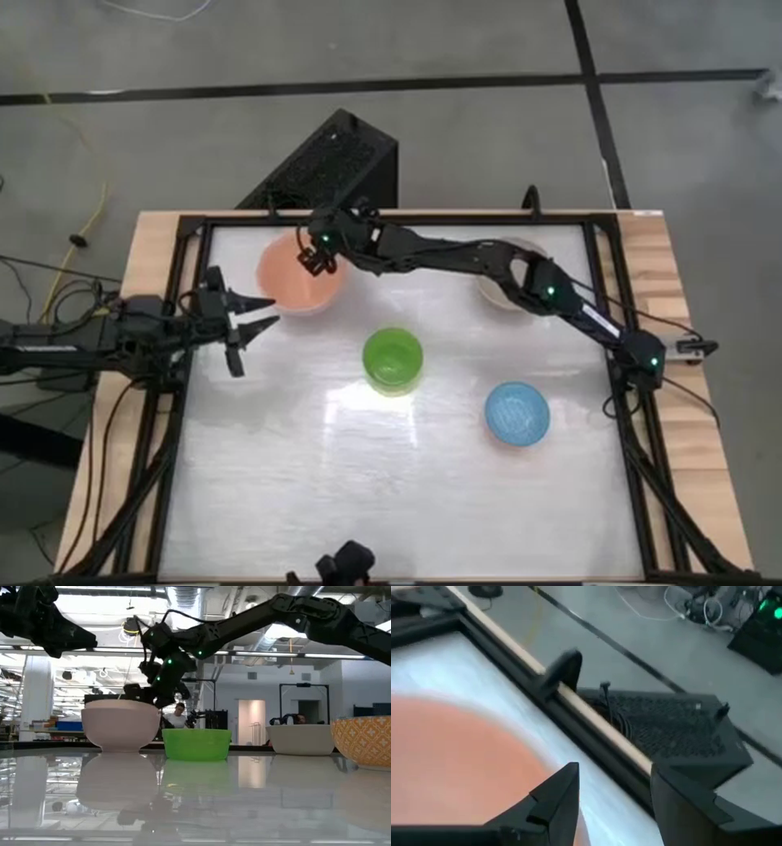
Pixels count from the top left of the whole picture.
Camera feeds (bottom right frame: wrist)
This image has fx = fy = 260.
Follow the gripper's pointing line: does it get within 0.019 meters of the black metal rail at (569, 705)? no
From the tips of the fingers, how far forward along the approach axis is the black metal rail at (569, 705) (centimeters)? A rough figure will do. Roughly 20 centimeters ahead of the tips.
